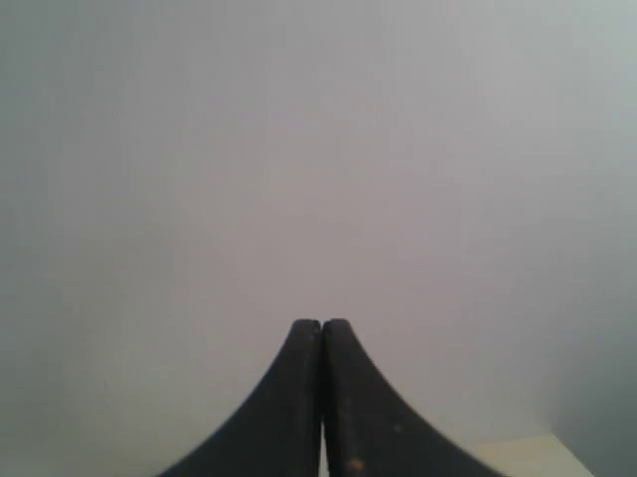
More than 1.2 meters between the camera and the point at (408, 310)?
No.
